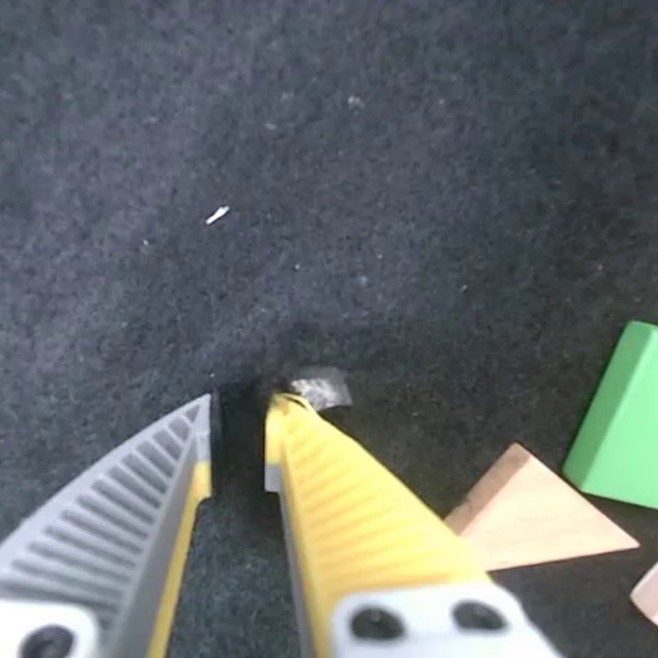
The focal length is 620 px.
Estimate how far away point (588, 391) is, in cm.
12.8
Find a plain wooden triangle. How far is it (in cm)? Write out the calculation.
Pixel: (532, 509)
Opposite edges: (512, 567), (575, 491)
Size in pixels = √((575 - 512)² + (567 - 491)²) = 99 px
Physical size ≈ 2.1 cm
Depth = focal length · physical size / size in pixels = 620 · 2.1 / 99 = 13.2 cm
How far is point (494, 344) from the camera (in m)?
0.125
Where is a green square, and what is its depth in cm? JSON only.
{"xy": [646, 417], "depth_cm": 12.2}
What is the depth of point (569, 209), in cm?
11.8
